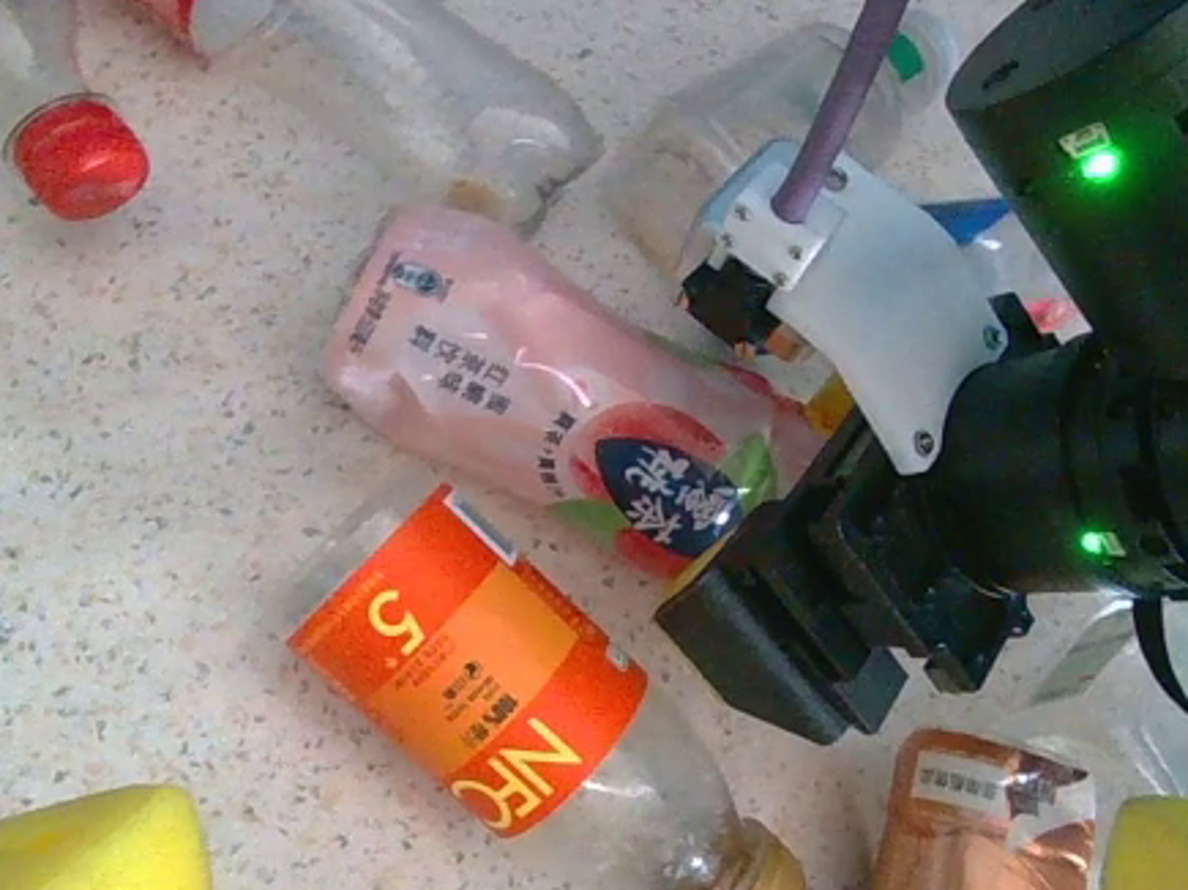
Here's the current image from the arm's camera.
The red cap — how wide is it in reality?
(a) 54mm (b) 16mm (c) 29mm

c

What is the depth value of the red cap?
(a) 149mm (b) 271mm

b

